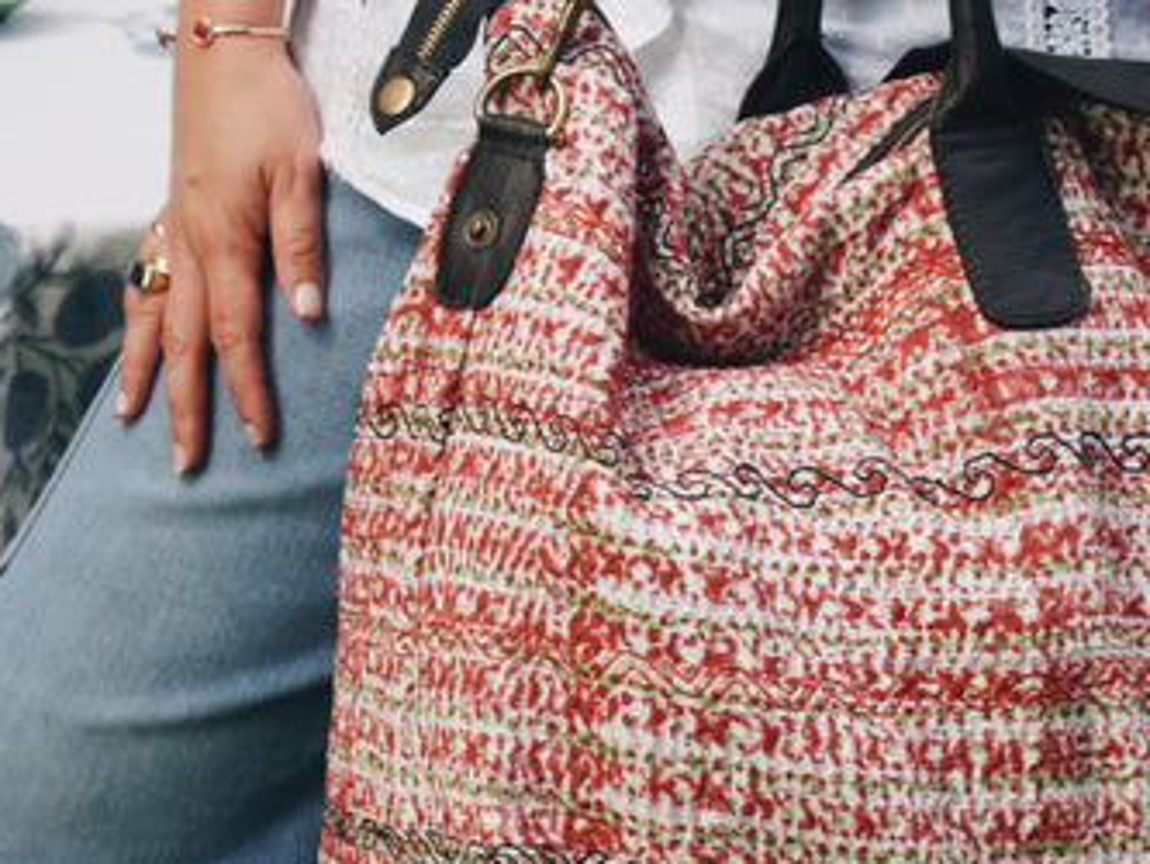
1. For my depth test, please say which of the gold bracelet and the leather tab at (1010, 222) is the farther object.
The gold bracelet.
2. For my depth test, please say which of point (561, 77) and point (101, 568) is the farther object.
Point (101, 568).
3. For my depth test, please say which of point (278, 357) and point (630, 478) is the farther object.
Point (278, 357).
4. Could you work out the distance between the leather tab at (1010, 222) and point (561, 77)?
0.18 m.
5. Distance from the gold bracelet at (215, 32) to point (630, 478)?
0.39 m.
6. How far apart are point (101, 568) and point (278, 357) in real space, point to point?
0.12 m.
